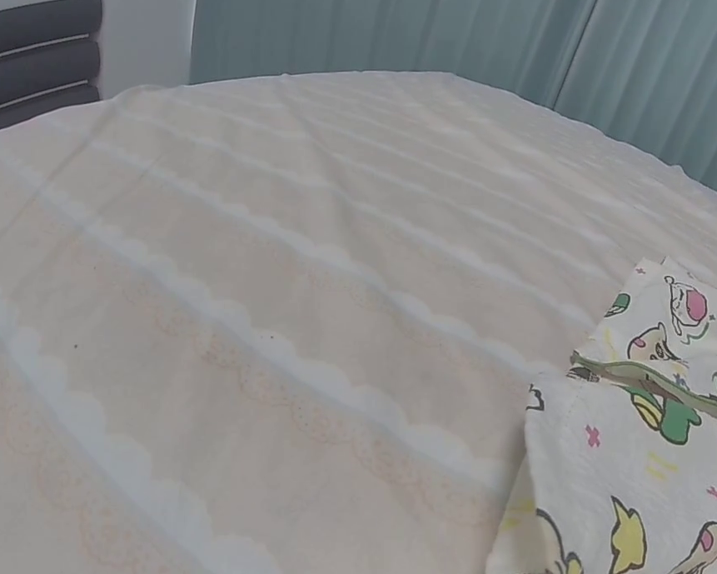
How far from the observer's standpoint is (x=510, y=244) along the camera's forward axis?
1.061ft

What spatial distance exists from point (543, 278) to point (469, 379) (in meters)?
0.13

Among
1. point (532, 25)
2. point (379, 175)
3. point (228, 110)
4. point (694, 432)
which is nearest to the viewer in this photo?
point (694, 432)

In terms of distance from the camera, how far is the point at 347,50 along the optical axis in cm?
170.1

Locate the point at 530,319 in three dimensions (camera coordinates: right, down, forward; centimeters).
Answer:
(10.0, 1.7, 24.3)

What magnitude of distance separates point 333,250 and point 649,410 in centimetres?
20.2

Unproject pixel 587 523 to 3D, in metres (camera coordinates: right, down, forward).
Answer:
(0.054, 0.058, 0.085)

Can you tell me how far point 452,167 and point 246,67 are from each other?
5.997 ft

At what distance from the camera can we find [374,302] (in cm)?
23.5

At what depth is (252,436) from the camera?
156 millimetres

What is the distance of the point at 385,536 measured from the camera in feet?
0.41

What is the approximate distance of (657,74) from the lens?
115.4 centimetres

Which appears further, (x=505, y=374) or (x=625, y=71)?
(x=625, y=71)

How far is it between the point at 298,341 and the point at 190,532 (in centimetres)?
9.7

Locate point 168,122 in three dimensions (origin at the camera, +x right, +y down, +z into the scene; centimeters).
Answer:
(-21.1, -18.0, 48.5)

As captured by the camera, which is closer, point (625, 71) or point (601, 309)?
point (601, 309)

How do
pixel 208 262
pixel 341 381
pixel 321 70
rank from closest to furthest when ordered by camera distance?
pixel 341 381 → pixel 208 262 → pixel 321 70

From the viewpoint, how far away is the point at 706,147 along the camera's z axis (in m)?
1.14

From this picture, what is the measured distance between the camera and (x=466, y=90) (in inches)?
42.06

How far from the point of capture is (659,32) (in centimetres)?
110.4

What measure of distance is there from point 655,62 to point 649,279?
4.388 ft

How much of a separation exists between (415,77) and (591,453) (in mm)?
1119

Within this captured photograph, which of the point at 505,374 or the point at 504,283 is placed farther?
the point at 504,283
